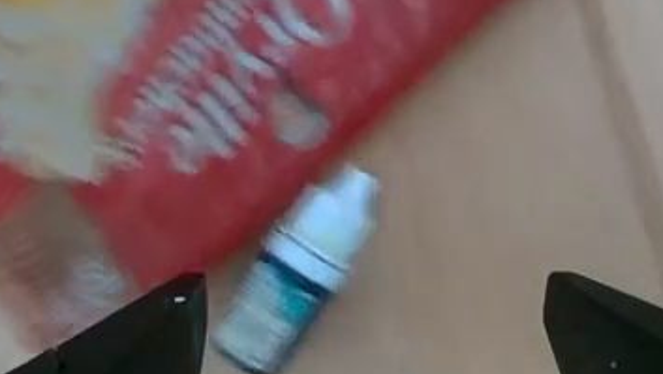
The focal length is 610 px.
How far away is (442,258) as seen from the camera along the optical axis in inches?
5.50

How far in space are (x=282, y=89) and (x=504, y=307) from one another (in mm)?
69

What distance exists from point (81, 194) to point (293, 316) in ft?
0.176

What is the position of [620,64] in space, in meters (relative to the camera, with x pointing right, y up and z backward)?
(0.065, 0.027, -0.137)

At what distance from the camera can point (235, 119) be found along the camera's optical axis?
0.428ft

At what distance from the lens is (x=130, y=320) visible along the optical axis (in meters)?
0.084

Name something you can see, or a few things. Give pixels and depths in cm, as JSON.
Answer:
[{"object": "small dropper bottle", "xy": [297, 273], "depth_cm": 12.8}]

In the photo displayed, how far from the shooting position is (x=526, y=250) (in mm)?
138

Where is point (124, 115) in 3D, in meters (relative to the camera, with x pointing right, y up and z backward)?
(-0.046, 0.016, -0.133)

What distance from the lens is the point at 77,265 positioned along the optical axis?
0.130m

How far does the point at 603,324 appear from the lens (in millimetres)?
89

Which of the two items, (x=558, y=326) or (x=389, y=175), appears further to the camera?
(x=389, y=175)

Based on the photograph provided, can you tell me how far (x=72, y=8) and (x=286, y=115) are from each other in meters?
0.056

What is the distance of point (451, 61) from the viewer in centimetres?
14.1

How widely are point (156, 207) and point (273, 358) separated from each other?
40 millimetres

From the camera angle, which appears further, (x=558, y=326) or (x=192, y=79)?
(x=192, y=79)

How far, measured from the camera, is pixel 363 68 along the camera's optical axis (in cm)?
12.9
